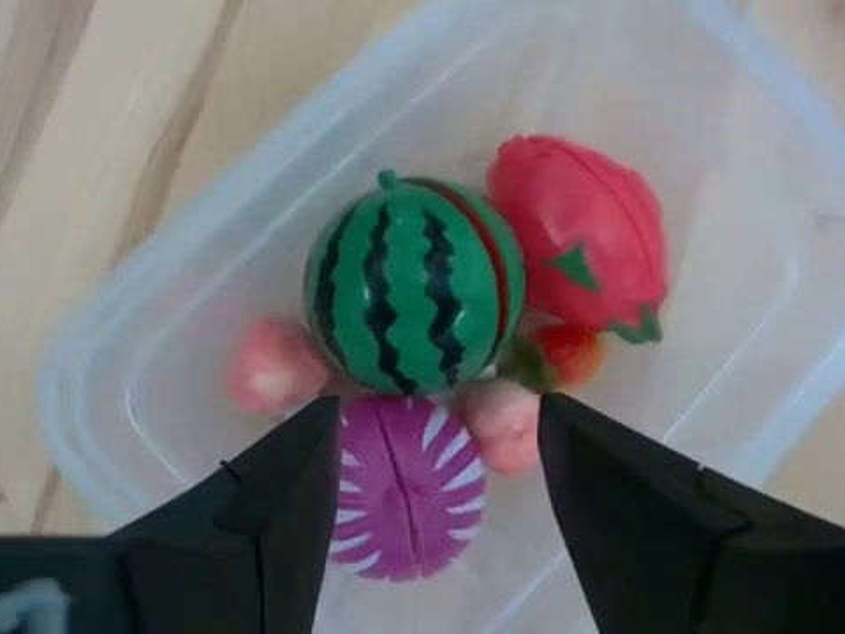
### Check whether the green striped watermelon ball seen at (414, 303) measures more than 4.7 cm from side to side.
yes

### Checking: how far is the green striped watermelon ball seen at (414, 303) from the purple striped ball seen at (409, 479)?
~4.9 cm

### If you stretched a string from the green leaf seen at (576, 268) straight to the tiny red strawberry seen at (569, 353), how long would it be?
~3.2 cm

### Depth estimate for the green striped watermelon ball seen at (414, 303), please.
~14.0 cm

